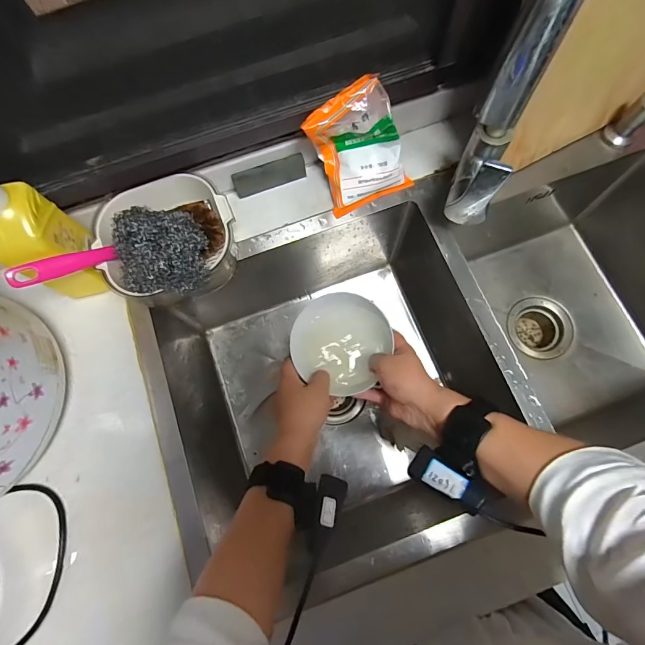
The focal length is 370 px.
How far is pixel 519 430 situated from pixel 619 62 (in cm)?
45.3

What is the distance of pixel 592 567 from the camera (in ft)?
0.867

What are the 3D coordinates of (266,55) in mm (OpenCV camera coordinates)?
(-59, -280, 388)

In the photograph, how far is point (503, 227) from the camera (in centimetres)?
61.5

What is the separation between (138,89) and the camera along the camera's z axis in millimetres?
385

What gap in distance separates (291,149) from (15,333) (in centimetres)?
38.4

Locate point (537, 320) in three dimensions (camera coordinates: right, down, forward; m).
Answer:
(0.399, -0.003, 0.688)

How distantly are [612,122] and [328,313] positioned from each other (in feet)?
1.549

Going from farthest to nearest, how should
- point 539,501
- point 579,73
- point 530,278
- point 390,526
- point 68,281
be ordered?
1. point 530,278
2. point 390,526
3. point 68,281
4. point 579,73
5. point 539,501

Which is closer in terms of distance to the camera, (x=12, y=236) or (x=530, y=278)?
(x=12, y=236)

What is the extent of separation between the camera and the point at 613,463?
0.889 ft

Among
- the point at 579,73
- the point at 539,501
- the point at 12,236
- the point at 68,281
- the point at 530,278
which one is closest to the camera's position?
the point at 539,501

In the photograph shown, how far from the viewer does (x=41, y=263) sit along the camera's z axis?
384mm

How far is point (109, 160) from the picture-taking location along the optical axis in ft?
1.376

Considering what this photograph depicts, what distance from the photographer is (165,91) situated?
0.395 metres

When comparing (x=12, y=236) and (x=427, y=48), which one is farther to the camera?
(x=427, y=48)

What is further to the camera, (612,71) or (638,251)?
(638,251)

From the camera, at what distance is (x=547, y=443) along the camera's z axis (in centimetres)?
30.8

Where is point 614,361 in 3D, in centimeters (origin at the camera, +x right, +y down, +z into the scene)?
(48.7, 6.5, 61.7)

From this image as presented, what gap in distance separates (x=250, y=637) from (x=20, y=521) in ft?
1.130

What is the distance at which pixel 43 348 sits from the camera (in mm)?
415

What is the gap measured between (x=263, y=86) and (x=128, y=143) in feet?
0.537

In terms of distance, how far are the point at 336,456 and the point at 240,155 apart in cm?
46.8
